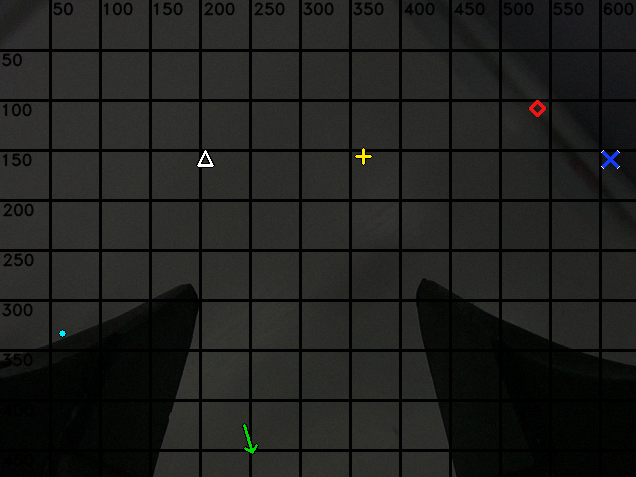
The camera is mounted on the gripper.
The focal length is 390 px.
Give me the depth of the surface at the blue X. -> 0.276 meters
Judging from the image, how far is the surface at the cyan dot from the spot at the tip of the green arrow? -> 0.192 meters
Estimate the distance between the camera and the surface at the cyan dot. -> 0.333 meters
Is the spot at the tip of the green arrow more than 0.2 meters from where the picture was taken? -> yes
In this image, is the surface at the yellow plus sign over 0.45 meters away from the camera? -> no
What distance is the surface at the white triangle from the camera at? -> 0.316 meters
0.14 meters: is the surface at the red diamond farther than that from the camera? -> yes
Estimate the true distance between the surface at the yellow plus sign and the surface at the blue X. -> 0.175 meters
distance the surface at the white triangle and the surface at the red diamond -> 0.256 meters
